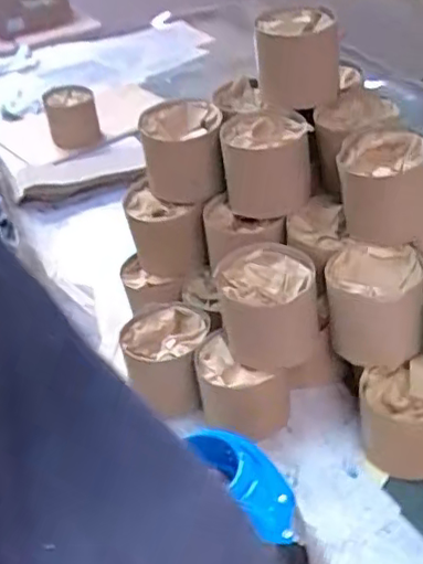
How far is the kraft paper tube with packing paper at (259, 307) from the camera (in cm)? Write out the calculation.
Edge pixels: (265, 242), (265, 371)
Real size: about 12.7 cm
Size in pixels = 371 - 242 = 129 px
Focal length: about 670 px
Distance = focal length * real size / size in pixels = 670 * 12.7 / 129 = 66.0 cm
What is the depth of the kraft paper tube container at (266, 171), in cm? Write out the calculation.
Edge pixels: (266, 109), (266, 220)
Real size: about 12.0 cm
Size in pixels = 220 - 109 = 111 px
Distance = focal length * real size / size in pixels = 670 * 12.0 / 111 = 72.4 cm
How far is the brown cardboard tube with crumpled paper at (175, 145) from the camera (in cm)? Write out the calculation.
Edge pixels: (182, 99), (182, 204)
Real size: about 12.1 cm
Size in pixels = 204 - 99 = 105 px
Distance = focal length * real size / size in pixels = 670 * 12.1 / 105 = 77.2 cm
